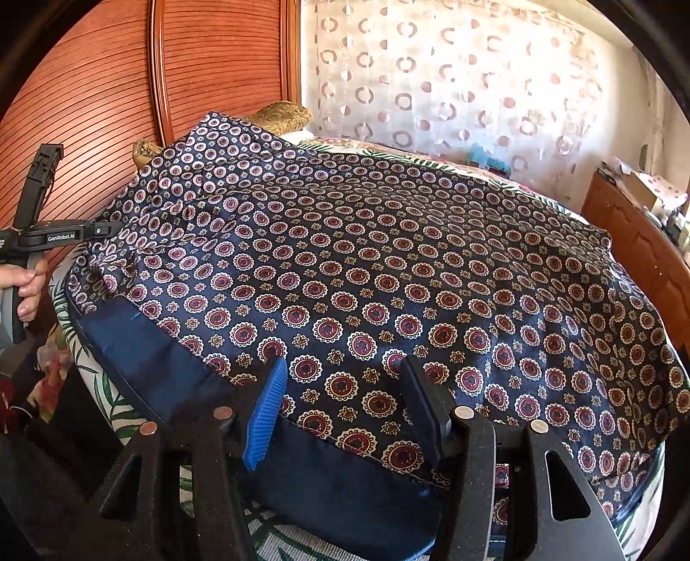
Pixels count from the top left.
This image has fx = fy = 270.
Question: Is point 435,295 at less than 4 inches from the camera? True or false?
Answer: false

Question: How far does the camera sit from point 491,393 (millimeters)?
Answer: Depth: 118 millimeters.

